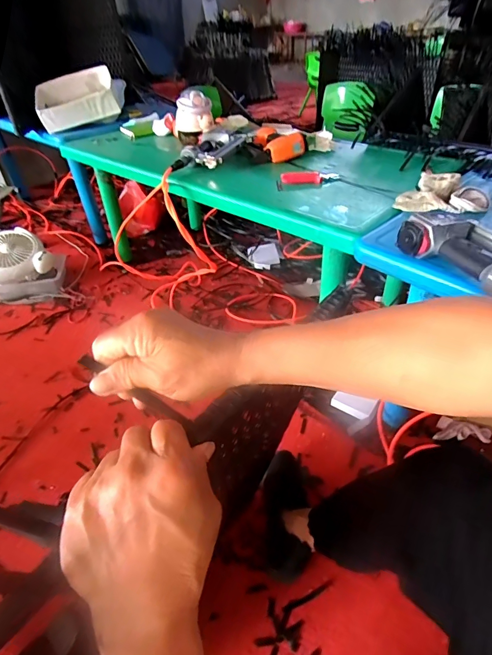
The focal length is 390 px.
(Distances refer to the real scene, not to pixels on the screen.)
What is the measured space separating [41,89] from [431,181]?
1.461 meters

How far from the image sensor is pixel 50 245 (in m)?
1.810

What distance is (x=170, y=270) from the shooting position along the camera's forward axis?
5.494ft

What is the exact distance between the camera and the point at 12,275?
1515mm

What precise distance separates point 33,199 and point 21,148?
29.3 cm

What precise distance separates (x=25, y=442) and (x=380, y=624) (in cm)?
92.1

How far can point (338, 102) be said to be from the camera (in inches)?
83.92

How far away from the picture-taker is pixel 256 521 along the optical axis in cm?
82.4

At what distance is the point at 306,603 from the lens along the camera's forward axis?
0.721 metres

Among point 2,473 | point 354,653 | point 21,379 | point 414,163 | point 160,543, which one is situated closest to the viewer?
point 160,543

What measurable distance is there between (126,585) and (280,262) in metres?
1.482

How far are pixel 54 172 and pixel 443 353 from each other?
2.710m

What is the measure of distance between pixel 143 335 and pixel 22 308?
1.500 metres

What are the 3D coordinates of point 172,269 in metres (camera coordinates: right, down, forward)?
(-0.315, -0.248, 1.677)

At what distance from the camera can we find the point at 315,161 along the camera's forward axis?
1134mm

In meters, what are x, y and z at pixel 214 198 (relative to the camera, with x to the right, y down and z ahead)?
(-0.077, -0.317, 0.968)

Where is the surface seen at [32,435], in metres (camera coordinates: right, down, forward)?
(-0.578, 0.293, 1.060)

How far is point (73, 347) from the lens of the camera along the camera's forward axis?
4.249 feet

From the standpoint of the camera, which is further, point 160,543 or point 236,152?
point 236,152

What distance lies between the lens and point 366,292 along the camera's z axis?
4.737 feet

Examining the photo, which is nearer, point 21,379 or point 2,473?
point 2,473

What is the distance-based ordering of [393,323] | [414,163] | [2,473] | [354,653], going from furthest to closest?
[414,163]
[2,473]
[354,653]
[393,323]
